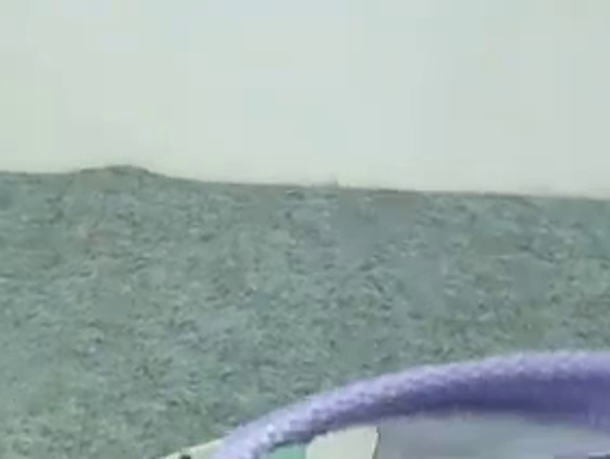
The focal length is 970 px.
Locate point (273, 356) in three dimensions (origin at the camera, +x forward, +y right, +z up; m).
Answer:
(0.393, -0.013, -0.051)

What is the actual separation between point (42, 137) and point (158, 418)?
205 mm

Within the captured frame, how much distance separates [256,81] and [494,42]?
0.114 m

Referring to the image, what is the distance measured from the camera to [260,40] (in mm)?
477

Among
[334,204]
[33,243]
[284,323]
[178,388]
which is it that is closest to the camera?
[178,388]

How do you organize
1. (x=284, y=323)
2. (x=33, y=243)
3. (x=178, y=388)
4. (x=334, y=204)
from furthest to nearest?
1. (x=334, y=204)
2. (x=33, y=243)
3. (x=284, y=323)
4. (x=178, y=388)

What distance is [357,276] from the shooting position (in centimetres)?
44.5

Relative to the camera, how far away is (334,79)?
486 millimetres

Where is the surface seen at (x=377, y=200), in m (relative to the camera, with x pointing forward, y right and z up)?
(0.504, 0.037, 0.015)

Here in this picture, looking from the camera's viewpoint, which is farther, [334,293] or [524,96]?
[524,96]

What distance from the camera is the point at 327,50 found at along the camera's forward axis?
1.571 ft

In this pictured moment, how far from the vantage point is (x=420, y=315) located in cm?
42.1

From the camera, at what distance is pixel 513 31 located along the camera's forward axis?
18.57 inches

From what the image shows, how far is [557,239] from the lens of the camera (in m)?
0.479

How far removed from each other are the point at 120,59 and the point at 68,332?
15.0cm

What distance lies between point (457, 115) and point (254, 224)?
11.4 cm

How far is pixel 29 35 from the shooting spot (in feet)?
1.571

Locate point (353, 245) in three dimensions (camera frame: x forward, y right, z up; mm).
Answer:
(466, 23, -8)

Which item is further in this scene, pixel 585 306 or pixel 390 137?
pixel 390 137

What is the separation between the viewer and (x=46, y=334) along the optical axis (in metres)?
0.398

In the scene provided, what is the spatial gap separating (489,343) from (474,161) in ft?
0.424

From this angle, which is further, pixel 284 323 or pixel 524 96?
pixel 524 96

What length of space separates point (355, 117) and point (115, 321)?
0.545ft
